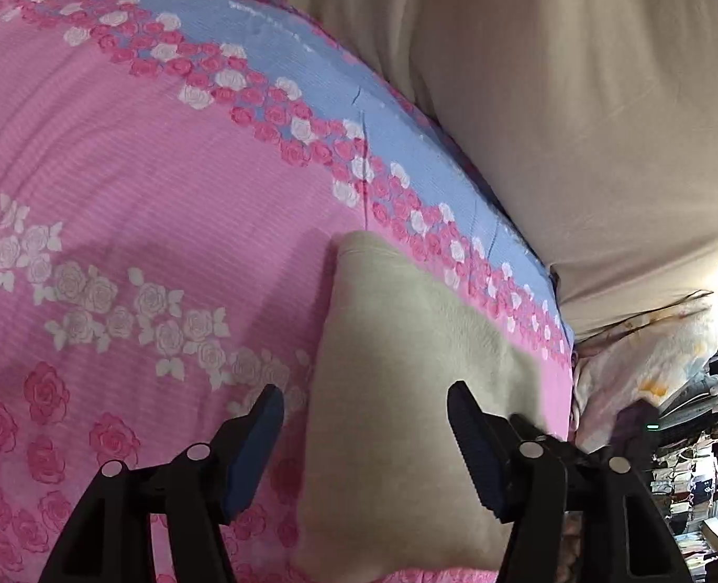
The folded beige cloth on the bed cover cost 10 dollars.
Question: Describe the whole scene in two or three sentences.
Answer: A black two-fingered gripper is positioned over a folded beige cloth on a pink bed cover printed with roses. The cover has a blue band edged with pink and white roses, and a large beige fabric surface lies beyond it. Some cluttered items are visible at the right edge.

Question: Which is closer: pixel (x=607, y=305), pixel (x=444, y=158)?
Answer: pixel (x=444, y=158)

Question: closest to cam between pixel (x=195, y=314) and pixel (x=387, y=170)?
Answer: pixel (x=195, y=314)

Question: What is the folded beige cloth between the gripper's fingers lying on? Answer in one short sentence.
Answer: It is lying on a pink rose-patterned bed cover.

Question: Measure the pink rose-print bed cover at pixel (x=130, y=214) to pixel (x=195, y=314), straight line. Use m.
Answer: 0.086

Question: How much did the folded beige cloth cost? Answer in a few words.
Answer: 10 dollars

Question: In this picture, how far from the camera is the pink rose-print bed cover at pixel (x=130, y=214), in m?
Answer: 0.177

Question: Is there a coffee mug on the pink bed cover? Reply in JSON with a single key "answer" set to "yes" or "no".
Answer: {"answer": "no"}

